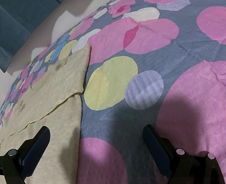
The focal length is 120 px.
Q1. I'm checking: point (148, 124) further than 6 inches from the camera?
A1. No

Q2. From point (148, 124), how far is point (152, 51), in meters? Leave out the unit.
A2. 0.111

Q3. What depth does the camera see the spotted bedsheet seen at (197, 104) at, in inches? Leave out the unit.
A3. 3.6

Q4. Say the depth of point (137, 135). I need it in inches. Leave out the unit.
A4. 4.3

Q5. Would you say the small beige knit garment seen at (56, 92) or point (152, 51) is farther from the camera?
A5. small beige knit garment seen at (56, 92)

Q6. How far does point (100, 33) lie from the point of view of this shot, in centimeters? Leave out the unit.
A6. 31.9

